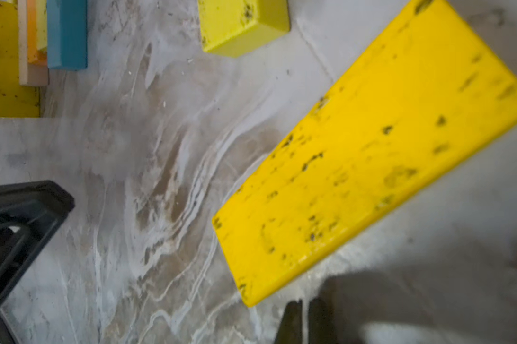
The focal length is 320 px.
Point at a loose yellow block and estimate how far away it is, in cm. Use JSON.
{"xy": [375, 144], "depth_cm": 6.9}
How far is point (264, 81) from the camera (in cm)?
11.0
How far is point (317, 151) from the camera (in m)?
0.078
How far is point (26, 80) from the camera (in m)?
0.258
